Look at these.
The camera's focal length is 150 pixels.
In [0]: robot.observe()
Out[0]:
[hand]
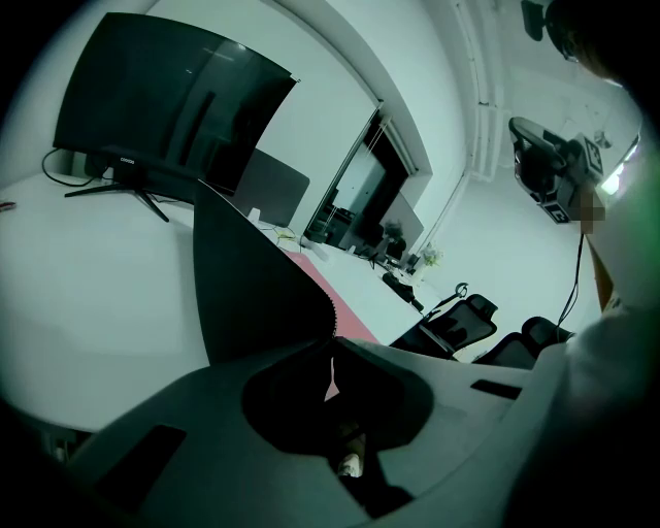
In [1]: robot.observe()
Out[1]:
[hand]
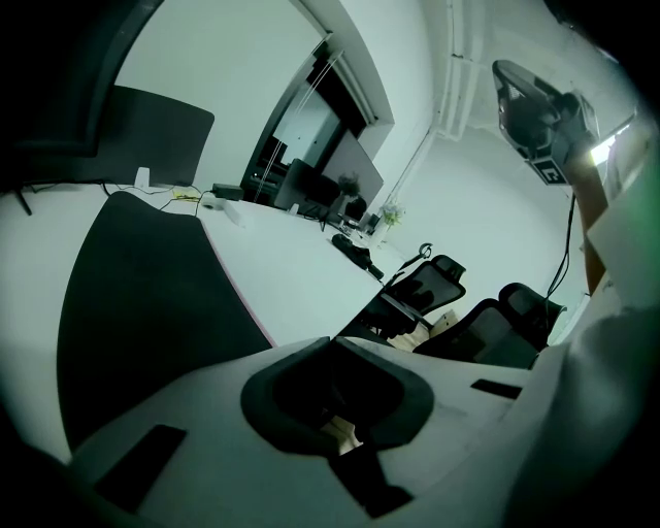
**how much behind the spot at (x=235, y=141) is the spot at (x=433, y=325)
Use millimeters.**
~1927 mm

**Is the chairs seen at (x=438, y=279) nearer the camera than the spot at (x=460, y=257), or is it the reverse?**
the chairs seen at (x=438, y=279)

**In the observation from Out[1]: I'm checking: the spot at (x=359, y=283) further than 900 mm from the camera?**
no

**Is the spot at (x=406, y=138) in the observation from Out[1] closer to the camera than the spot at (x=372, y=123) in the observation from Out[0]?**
no

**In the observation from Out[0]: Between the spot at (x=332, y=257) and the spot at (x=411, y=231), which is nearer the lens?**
the spot at (x=332, y=257)

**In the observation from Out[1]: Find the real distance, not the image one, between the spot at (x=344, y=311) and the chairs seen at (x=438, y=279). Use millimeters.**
~1353 mm

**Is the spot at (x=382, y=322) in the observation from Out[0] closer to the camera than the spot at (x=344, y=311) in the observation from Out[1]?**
no

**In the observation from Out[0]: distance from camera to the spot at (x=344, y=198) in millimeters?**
~1254 mm

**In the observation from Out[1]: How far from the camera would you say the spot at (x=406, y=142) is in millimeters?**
~1501 mm

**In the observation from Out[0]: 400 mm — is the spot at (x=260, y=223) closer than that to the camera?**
no

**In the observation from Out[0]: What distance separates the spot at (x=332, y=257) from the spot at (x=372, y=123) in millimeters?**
~1121 mm

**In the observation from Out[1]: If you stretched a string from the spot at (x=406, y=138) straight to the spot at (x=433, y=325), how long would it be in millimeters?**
~2991 mm

